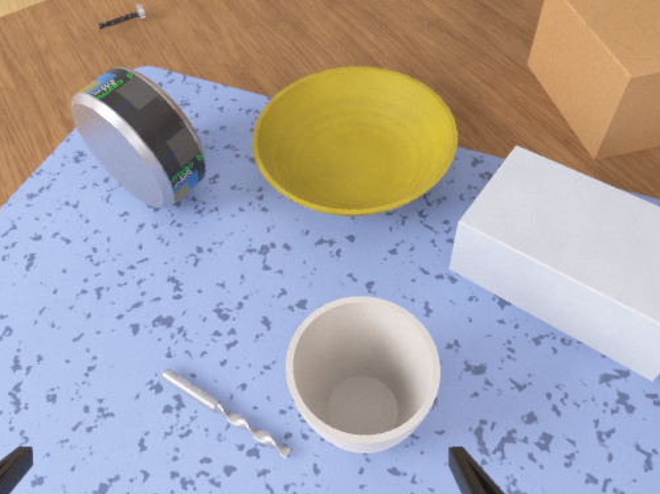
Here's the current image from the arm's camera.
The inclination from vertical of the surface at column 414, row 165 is 55°.
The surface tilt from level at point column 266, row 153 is 58°.
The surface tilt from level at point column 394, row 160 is 0°.
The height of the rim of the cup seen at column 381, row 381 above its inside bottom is 2.1 inches.
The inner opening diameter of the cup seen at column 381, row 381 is 2.3 inches.
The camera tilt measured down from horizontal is 56°.
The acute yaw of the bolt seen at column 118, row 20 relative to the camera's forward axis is 68°.
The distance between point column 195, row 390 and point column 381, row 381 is 3.7 inches.
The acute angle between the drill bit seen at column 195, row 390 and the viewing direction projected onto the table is 55°.
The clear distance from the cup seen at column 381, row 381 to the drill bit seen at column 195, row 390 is 0.7 inches.
